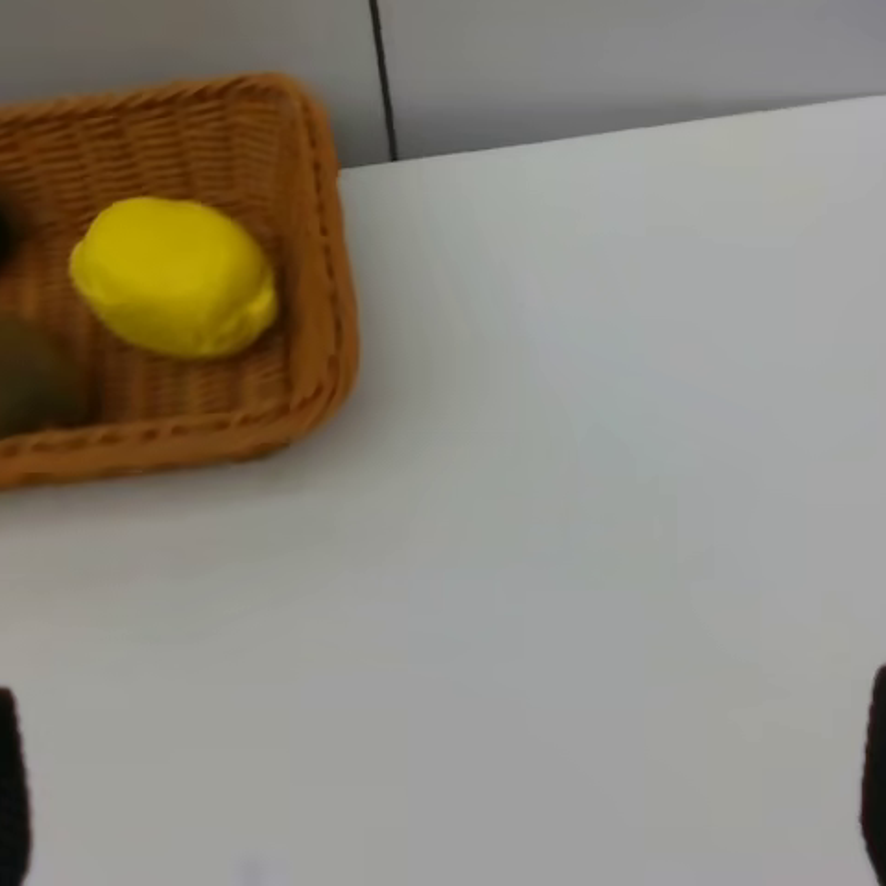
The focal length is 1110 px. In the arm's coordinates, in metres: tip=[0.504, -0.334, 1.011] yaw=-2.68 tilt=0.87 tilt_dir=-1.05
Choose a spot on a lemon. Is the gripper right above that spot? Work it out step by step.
Lemon: pixel (178, 277)
Where the gripper would land: below the picture
Offset right in the picture ≈ -0.109 m
Offset up in the picture ≈ 0.237 m
Picture right, in the arm's axes = (cos(yaw), sin(yaw)) = (cos(-2.68), sin(-2.68)) = (-0.895, -0.445)
Picture up, in the arm's axes = (-sin(yaw), cos(yaw)) = (0.445, -0.895)
Move = offset right · picture right + offset up · picture up = -0.109 · (-0.895, -0.445) + 0.237 · (0.445, -0.895) = (0.203, -0.164) m
New position = tip + move = (0.504, -0.334) + (0.203, -0.164) = (0.707, -0.498) m
Distance to move = √(0.203² + (-0.164)²) = 0.261 m
Lined up (within 0.02 m)? 0.261 ≥ 0.02, so no
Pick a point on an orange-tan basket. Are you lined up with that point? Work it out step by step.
Orange-tan basket: pixel (325, 277)
Where the gripper would land: below the picture
Offset right in the picture ≈ -0.051 m
Offset up in the picture ≈ 0.239 m
Picture right, in the arm's axes = (cos(yaw), sin(yaw)) = (cos(-2.68), sin(-2.68)) = (-0.895, -0.445)
Picture up, in the arm's axes = (-sin(yaw), cos(yaw)) = (0.445, -0.895)
Move = offset right · picture right + offset up · picture up = -0.051 · (-0.895, -0.445) + 0.239 · (0.445, -0.895) = (0.152, -0.191) m
New position = tip + move = (0.504, -0.334) + (0.152, -0.191) = (0.656, -0.525) m
Distance to move = √(0.152² + (-0.191)²) = 0.244 m
Lined up (within 0.02 m)? 0.244 ≥ 0.02, so no
